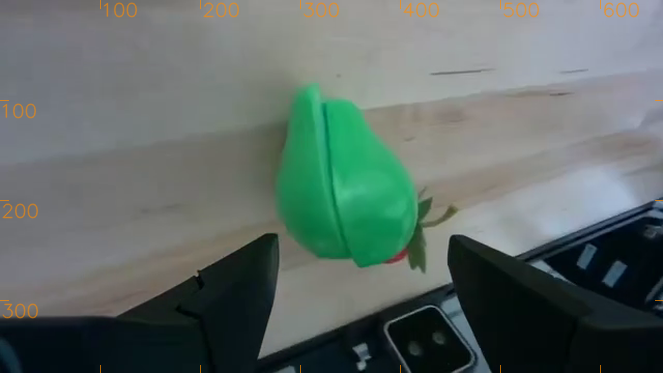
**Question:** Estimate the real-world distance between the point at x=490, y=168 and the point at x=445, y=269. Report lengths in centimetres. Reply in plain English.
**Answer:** I'd say 7.7 centimeters.

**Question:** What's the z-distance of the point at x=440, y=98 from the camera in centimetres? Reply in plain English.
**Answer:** 15.8 centimeters or so.

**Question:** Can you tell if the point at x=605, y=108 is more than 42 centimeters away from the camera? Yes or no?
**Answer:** no

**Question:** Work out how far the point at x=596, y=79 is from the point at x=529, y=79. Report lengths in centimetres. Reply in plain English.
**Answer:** About 6.5 centimeters apart.

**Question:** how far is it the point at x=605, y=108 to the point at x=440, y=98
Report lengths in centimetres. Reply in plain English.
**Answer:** About 15.2 centimeters.

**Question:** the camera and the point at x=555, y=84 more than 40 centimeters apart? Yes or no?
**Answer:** no

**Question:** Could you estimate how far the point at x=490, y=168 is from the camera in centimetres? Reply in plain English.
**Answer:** That's 20.0 centimeters.

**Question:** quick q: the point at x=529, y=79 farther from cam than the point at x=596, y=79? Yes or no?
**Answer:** no

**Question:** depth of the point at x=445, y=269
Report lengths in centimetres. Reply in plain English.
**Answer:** That's 23.2 centimeters.

